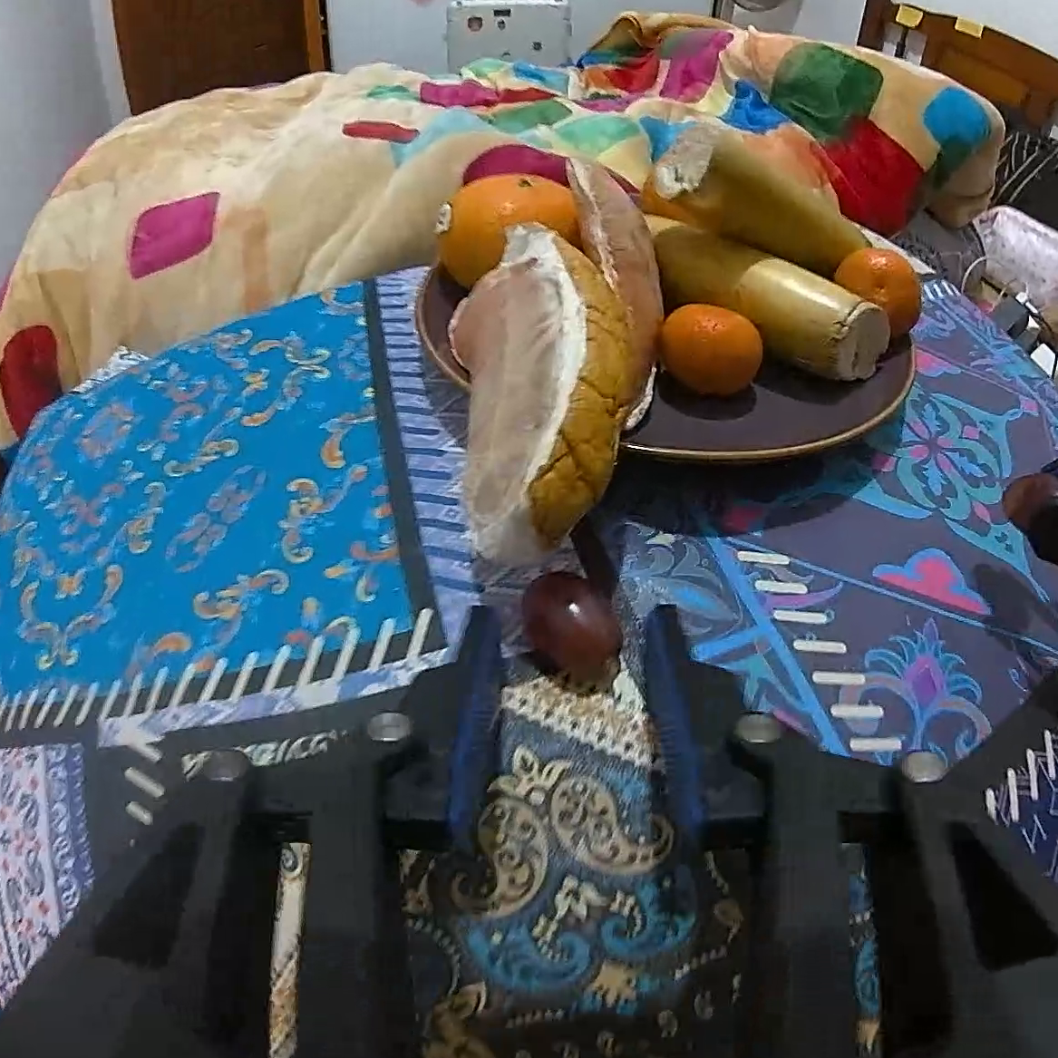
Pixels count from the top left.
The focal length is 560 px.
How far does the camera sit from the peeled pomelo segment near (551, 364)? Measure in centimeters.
11.7 centimeters
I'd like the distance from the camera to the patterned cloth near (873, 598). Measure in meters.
0.139 meters
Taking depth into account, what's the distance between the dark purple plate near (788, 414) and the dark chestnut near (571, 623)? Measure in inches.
4.0 inches
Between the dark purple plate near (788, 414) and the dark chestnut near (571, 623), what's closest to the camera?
the dark chestnut
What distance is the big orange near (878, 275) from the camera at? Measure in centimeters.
17.4 centimeters
